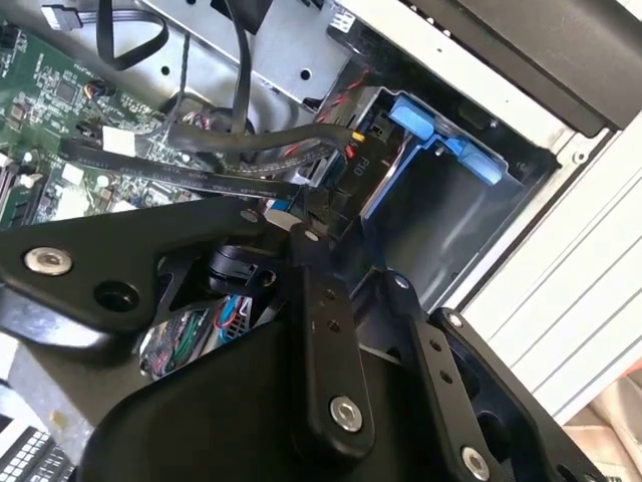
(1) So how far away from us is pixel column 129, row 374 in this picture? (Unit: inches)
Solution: 2.6
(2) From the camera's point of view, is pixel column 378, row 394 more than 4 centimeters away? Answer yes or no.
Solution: yes
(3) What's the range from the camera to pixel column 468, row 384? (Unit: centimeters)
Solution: 10.3
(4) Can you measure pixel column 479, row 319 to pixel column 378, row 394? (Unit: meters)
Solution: 0.311
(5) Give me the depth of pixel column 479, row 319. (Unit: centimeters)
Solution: 35.8
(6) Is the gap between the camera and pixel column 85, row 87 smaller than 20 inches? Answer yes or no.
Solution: yes
